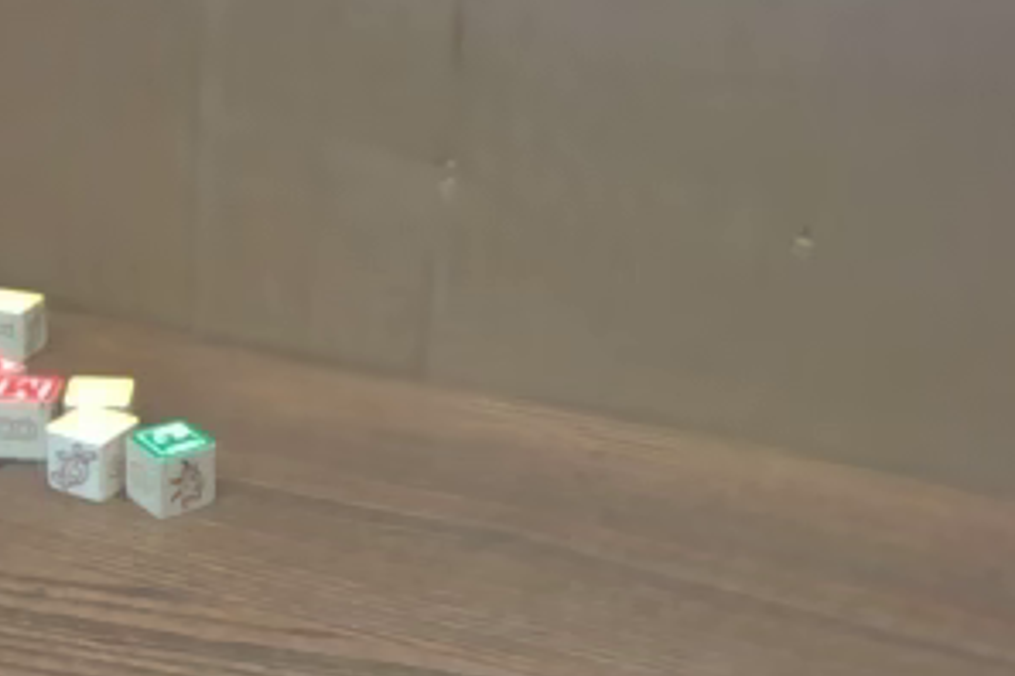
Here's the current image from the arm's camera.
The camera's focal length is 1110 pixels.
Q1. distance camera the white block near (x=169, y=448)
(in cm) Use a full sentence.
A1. The camera is separated from the white block near (x=169, y=448) by 47.7 cm.

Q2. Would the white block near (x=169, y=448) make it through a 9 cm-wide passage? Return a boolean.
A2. true

